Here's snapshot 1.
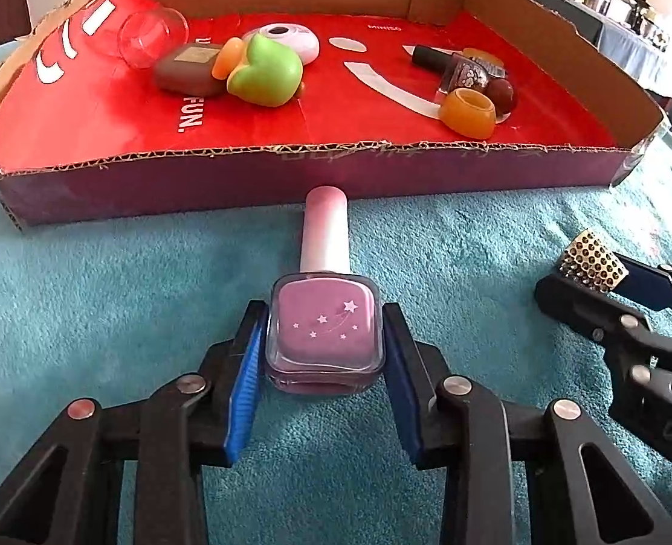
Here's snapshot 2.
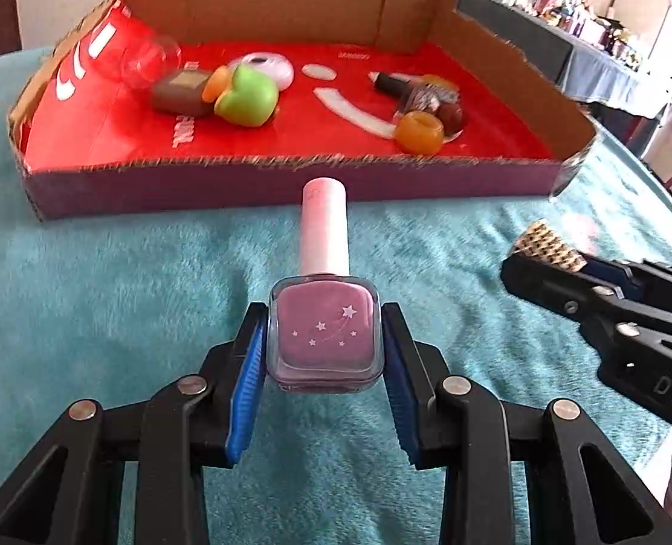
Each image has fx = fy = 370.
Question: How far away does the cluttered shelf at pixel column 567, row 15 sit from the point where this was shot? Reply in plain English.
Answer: Looking through the camera, the cluttered shelf at pixel column 567, row 15 is about 1227 mm away.

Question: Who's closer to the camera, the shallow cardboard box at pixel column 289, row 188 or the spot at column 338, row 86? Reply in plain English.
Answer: Between the shallow cardboard box at pixel column 289, row 188 and the spot at column 338, row 86, the one closer to the camera is the shallow cardboard box at pixel column 289, row 188.

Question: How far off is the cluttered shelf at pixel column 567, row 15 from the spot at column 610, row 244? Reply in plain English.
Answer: The estimated distance from the cluttered shelf at pixel column 567, row 15 to the spot at column 610, row 244 is 1800 mm.

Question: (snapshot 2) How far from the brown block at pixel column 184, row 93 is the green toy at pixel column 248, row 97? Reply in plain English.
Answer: Taking depth into account, the green toy at pixel column 248, row 97 and the brown block at pixel column 184, row 93 are 52 mm apart.

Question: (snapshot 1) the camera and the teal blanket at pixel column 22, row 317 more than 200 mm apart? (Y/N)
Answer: N.

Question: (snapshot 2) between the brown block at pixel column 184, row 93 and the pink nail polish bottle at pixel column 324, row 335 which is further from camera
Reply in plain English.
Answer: Measured from the camera, the farther of the brown block at pixel column 184, row 93 and the pink nail polish bottle at pixel column 324, row 335 is the brown block.

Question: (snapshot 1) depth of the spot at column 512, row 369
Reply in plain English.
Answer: Seen from the camera, the spot at column 512, row 369 lies at a depth of 127 mm.

